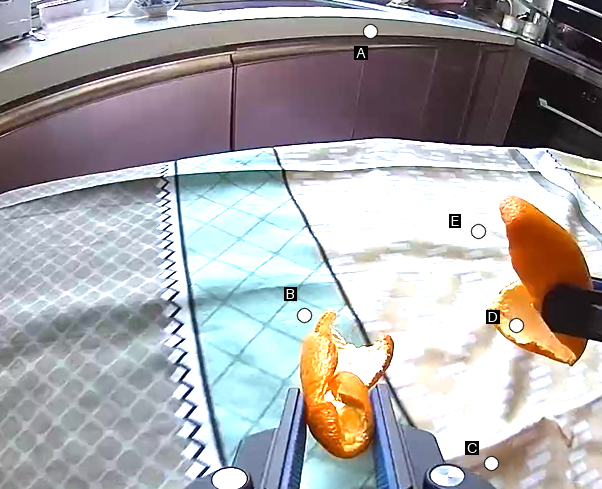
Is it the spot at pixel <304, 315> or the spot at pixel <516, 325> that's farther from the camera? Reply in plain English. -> From the camera's viewpoint, the farther of the spot at pixel <304, 315> and the spot at pixel <516, 325> is the spot at pixel <304, 315>.
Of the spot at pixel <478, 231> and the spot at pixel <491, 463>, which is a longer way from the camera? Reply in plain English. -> In this photo, of the spot at pixel <478, 231> and the spot at pixel <491, 463>, the more distant one is the spot at pixel <478, 231>.
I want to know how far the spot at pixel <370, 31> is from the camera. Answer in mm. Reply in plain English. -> Measured from the camera, the spot at pixel <370, 31> is 780 mm away.
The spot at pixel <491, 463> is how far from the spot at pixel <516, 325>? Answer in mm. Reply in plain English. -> A straight line from the spot at pixel <516, 325> to the spot at pixel <491, 463> would be 63 mm long.
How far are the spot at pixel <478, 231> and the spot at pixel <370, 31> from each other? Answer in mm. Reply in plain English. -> Measured in 3D, the distance from the spot at pixel <478, 231> to the spot at pixel <370, 31> is 648 mm.
